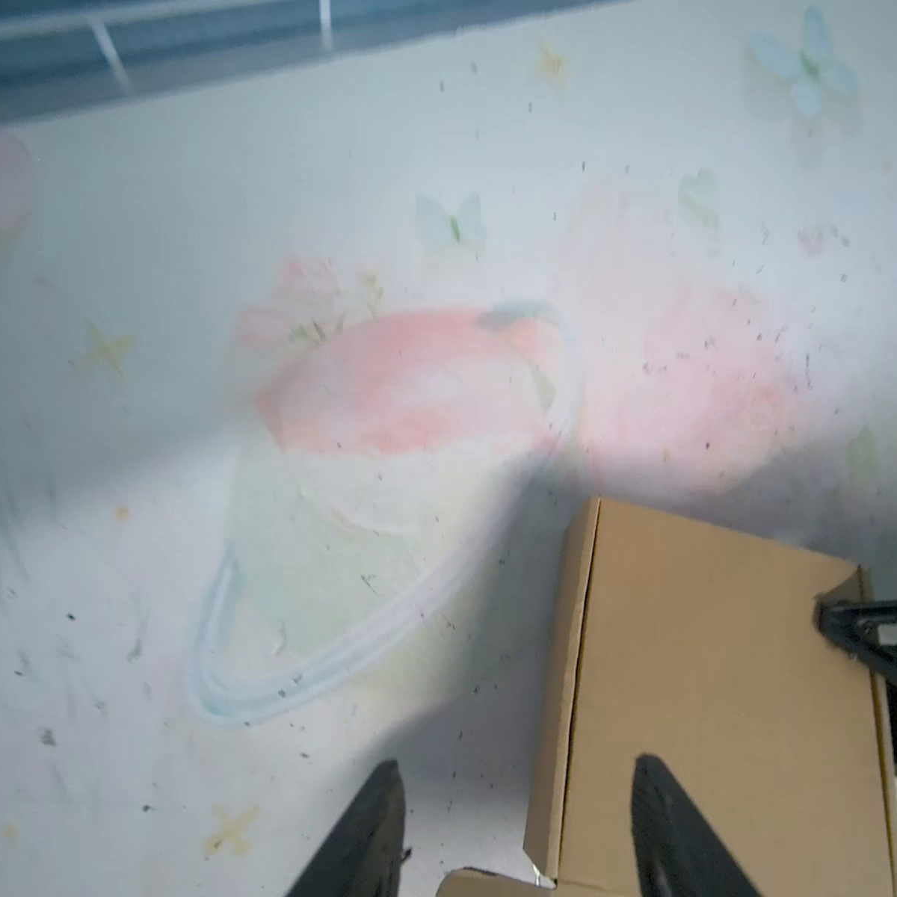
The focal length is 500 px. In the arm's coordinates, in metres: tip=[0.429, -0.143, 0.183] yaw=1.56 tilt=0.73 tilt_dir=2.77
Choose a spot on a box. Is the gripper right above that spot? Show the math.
Box: at (726, 682)
Going straight down, the gripper lands at: (417, 657)
Offset right in the image ≈ 0.134 m
Offset up in the image ≈ -0.010 m
Image right, in the arm's axes = (cos(yaw), sin(yaw)) = (cos(1.56), sin(1.56)) = (0.011, 1.000)
Image up, in the arm's axes = (-sin(yaw), cos(yaw)) = (-1.000, 0.011)
Move = offset right * image right + offset up * image up = 0.134 * (0.011, 1.000) + (-0.010) * (-1.000, 0.011) = (0.011, 0.134) m
New position = tip + move = (0.429, -0.143) + (0.011, 0.134) = (0.440, -0.009) m
Length of the move = sqrt(0.011^2 + 0.134^2) = 0.134 m
Lined up (within 0.02 m)? 0.134 >= 0.02, so no
